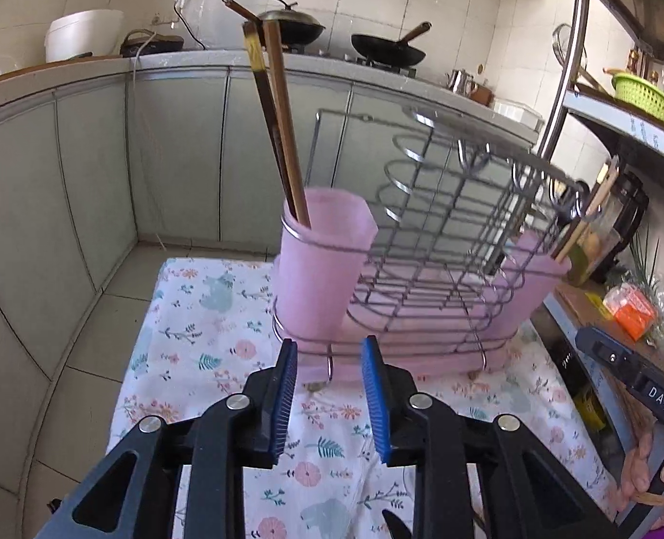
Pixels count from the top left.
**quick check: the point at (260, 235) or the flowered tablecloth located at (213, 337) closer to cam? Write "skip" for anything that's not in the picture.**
The flowered tablecloth located at (213, 337) is the nearer one.

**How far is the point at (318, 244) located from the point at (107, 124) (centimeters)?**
Roughly 96.1 cm.

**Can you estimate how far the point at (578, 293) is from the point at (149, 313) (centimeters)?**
Close to 74.8 cm.

